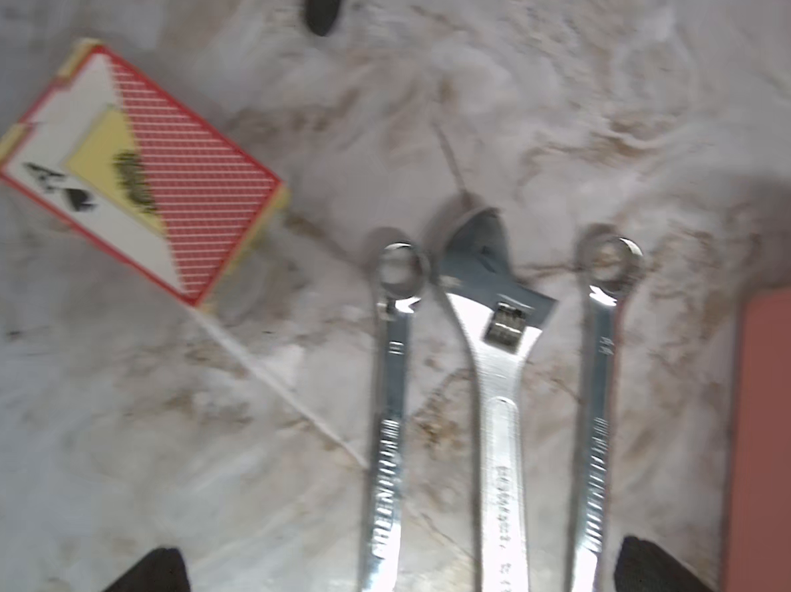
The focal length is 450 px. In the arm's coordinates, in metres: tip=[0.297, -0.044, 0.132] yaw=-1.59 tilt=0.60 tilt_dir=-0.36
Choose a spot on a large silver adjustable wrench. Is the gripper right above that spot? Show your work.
Large silver adjustable wrench: at (501, 312)
Spot straight below the gripper: (347, 451)
Gap right in the image ≈ 0.074 m
Gap up in the image ≈ 0.061 m
Image right, in the arm's axes = (cos(yaw), sin(yaw)) = (cos(-1.59), sin(-1.59)) = (-0.019, -1.000)
Image up, in the arm's axes = (-sin(yaw), cos(yaw)) = (1.000, -0.019)
Move = gap right × image right + gap up × image up = 0.074 × (-0.019, -1.000) + 0.061 × (1.000, -0.019) = (0.060, -0.075) m
New position = tip + move = (0.297, -0.044) + (0.060, -0.075) = (0.357, -0.119) m
Length of the move = √(0.060² + (-0.075)²) = 0.096 m
Lined up (within 0.02 m)? 0.096 ≥ 0.02, so no
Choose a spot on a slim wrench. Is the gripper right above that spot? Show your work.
Slim wrench: at (399, 268)
Spot straight below the gripper: (347, 451)
Gap right in the image ≈ 0.025 m
Gap up in the image ≈ 0.083 m
Image right, in the arm's axes = (cos(yaw), sin(yaw)) = (cos(-1.59), sin(-1.59)) = (-0.019, -1.000)
Image up, in the arm's axes = (-sin(yaw), cos(yaw)) = (1.000, -0.019)
Move = gap right × image right + gap up × image up = 0.025 × (-0.019, -1.000) + 0.083 × (1.000, -0.019) = (0.083, -0.027) m
New position = tip + move = (0.297, -0.044) + (0.083, -0.027) = (0.380, -0.071) m
Length of the move = √(0.083² + (-0.027)²) = 0.087 m
Lined up (within 0.02 m)? 0.087 ≥ 0.02, so no
